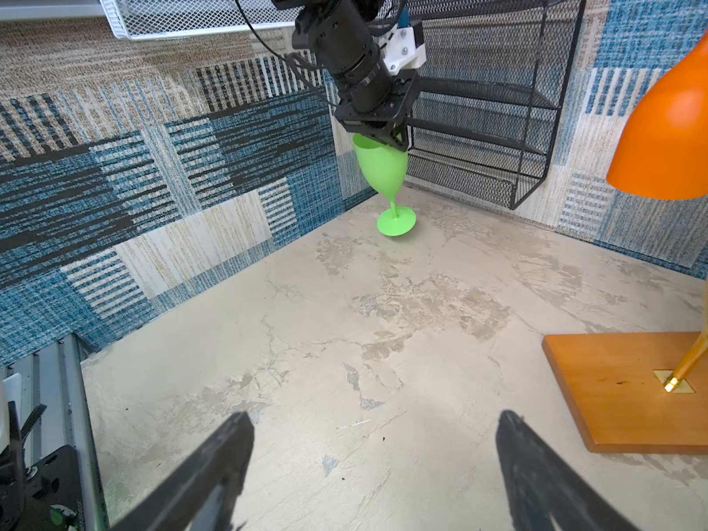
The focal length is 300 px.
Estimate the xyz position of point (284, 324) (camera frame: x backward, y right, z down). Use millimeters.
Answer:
(-464, -104, 83)

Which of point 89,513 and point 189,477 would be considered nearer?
point 189,477

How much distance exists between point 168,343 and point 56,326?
0.194 metres

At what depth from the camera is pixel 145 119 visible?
0.476 metres

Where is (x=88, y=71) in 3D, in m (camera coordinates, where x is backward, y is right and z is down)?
(-0.420, -0.352, -0.243)

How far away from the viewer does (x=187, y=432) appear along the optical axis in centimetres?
35.9

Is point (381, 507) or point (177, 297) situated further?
point (177, 297)

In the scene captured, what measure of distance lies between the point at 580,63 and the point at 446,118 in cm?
25.3

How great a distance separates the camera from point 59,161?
1.431 ft

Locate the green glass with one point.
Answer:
(382, 169)

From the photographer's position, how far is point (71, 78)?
413mm

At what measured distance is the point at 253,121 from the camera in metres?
0.576

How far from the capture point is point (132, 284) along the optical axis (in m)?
0.550

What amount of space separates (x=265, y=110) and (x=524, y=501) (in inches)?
25.28

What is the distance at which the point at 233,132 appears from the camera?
56.2 centimetres

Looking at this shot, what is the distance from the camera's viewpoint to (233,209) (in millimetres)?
613

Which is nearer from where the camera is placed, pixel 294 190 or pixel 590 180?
pixel 590 180
